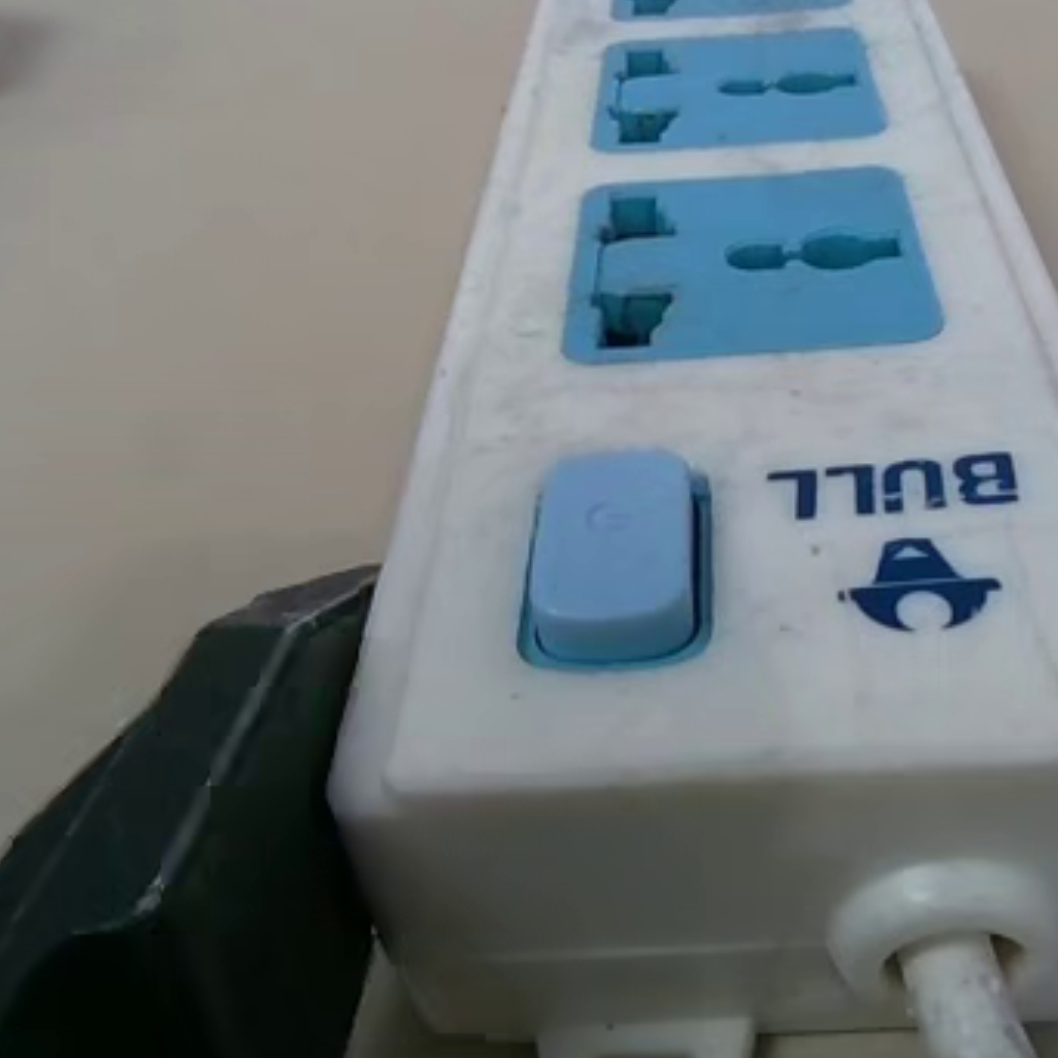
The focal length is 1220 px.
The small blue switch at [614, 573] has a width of 1.1 cm.
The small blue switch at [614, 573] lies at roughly 7.9 cm from the camera.
